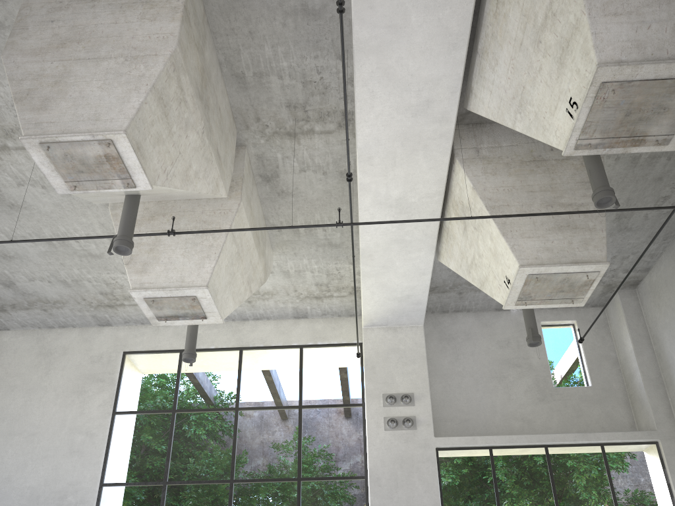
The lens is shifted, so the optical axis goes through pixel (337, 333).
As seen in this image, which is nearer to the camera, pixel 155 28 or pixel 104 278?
pixel 155 28

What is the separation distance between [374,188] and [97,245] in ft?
19.8

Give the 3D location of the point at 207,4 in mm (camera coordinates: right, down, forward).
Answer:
(-1661, -4194, 7388)

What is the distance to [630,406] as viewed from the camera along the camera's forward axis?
1303cm

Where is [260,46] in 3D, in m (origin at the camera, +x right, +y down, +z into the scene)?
(-1.06, -3.93, 7.91)

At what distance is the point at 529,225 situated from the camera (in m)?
8.16

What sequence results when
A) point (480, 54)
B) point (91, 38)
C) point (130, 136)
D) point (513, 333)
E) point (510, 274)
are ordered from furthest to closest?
1. point (513, 333)
2. point (510, 274)
3. point (480, 54)
4. point (91, 38)
5. point (130, 136)

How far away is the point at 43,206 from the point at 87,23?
515 cm

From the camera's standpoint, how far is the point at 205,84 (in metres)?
7.33

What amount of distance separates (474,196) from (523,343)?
6280mm

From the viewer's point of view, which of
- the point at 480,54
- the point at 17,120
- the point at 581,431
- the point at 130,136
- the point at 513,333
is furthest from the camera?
the point at 513,333

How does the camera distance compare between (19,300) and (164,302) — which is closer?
(164,302)

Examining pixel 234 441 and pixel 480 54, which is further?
pixel 234 441

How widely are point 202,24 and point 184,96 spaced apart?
139 cm

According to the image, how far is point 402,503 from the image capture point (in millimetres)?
11532

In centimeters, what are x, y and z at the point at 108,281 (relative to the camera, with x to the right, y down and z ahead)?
(-512, -117, 1294)

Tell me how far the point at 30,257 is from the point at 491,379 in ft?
34.3

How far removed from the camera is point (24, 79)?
6063mm

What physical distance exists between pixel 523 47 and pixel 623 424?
30.8 feet

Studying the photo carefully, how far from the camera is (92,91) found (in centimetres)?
591

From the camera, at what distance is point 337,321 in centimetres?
1448

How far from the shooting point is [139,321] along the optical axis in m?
14.6

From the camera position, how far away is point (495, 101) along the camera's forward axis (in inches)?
287
